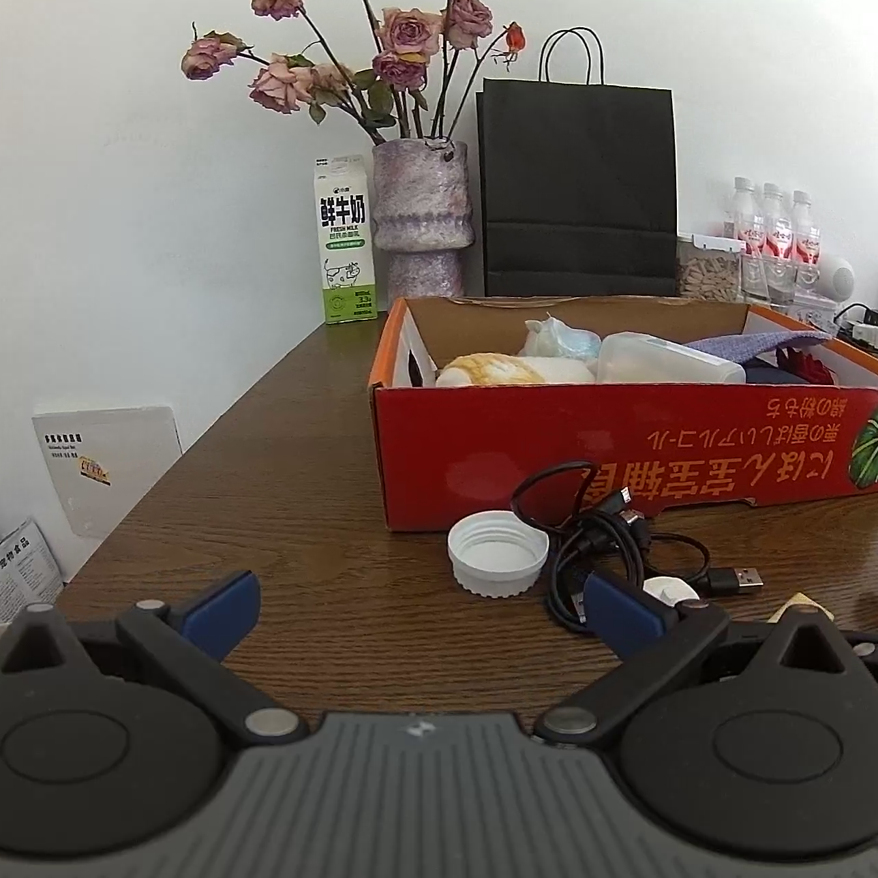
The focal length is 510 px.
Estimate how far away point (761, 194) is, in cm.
61.1
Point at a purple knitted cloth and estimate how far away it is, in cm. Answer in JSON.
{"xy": [739, 347], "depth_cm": 29.0}
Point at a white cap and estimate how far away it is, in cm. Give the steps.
Position in the image: (496, 553)
Edge pixels: (448, 554), (547, 554)
Span in pixels = 547 - 448 = 99 px
Real span ≈ 4.0 cm
Depth = focal length * real span / span in pixels = 510 * 4.0 / 99 = 20.6 cm
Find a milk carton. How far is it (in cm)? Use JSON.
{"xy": [341, 193], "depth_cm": 62.2}
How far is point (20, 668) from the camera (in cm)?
6.3
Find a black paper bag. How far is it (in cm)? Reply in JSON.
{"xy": [576, 162], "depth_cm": 56.7}
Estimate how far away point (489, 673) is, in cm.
16.5
